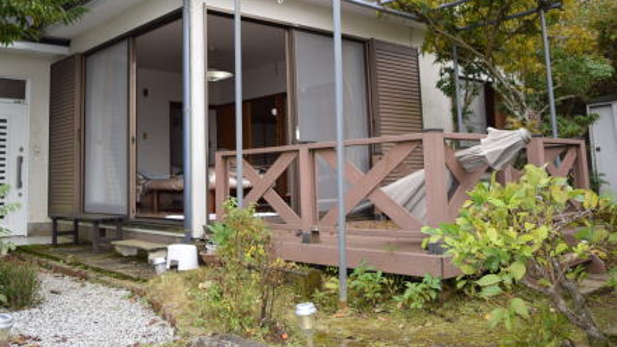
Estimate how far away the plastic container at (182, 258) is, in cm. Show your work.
Edges: (166, 257), (198, 257)
Physical size ~ 30.2 cm
Size in pixels = 198 - 166 = 32 px
Focal length ~ 580 px
Depth = focal length * physical size / size in pixels = 580 * 30.2 / 32 = 547.4 cm
